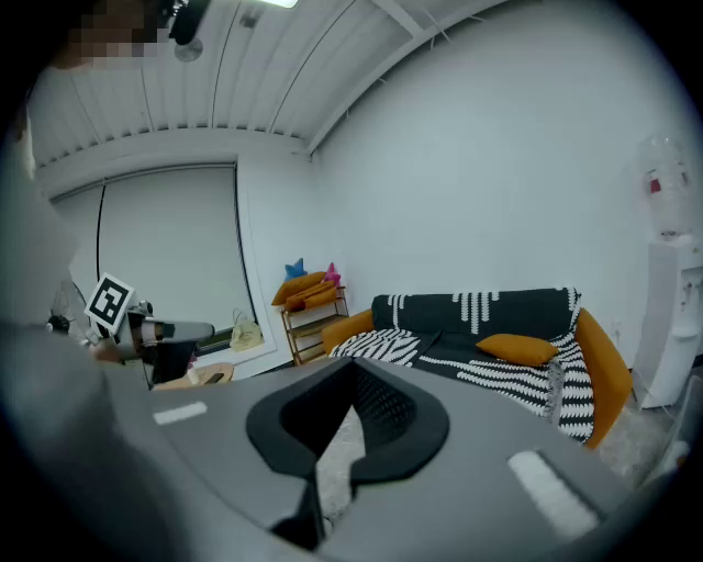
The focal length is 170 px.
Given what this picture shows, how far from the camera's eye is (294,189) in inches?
72.49

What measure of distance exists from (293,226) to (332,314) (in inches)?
45.41

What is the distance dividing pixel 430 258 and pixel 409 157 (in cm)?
83.6

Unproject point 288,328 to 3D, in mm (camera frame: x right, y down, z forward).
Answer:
(-691, 530, 1639)

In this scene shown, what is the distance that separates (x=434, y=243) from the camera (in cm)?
113.7

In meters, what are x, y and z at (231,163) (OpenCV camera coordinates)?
(-1.484, -1.395, 1.493)

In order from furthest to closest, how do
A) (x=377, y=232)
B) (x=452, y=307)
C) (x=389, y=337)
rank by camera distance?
(x=377, y=232) > (x=389, y=337) > (x=452, y=307)

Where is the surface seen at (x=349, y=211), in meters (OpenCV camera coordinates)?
(-0.048, -0.742, 1.761)

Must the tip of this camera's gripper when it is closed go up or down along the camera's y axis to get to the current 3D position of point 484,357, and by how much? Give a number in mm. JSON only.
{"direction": "down", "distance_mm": 347}

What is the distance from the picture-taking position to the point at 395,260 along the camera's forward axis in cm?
142.4

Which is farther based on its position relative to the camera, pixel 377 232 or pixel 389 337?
pixel 377 232

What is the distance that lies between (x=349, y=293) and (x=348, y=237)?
666 mm

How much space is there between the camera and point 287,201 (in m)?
1.776

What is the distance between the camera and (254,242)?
1.560 meters

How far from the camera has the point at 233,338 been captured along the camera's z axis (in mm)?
1420

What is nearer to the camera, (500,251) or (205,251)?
(500,251)

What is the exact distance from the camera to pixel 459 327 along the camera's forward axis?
3.217 feet

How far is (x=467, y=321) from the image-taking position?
94.5 centimetres

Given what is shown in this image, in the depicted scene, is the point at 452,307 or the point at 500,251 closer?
the point at 500,251

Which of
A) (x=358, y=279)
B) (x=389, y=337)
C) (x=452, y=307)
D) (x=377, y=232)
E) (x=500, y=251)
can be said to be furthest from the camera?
(x=358, y=279)

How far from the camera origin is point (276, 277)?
167.0 cm

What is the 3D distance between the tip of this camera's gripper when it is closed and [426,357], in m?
0.944

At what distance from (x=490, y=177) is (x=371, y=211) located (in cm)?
102.6

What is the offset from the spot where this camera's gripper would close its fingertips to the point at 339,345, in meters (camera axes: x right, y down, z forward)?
(-0.109, 0.491, 1.187)

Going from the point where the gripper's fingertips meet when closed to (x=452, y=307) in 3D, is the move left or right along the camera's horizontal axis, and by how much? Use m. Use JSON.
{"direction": "right", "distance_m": 0.680}

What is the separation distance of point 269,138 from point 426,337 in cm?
275.8

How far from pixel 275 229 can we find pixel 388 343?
1591 mm
